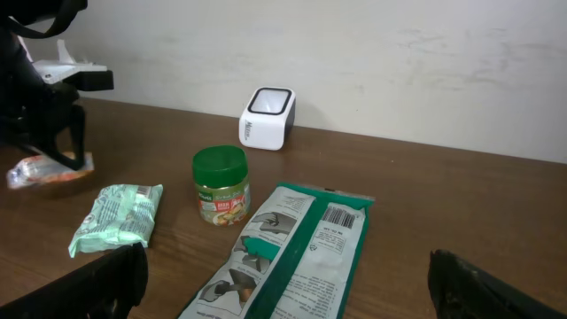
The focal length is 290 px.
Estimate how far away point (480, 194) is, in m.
0.426
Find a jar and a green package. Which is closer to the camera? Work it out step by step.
Jar: pixel (219, 162), depth ≈ 33.8 cm
Green package: pixel (282, 279), depth ≈ 27.6 cm
Comparison: 27.6 < 33.8
Closer to the camera: green package
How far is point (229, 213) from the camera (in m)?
0.352
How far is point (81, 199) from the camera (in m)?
0.416
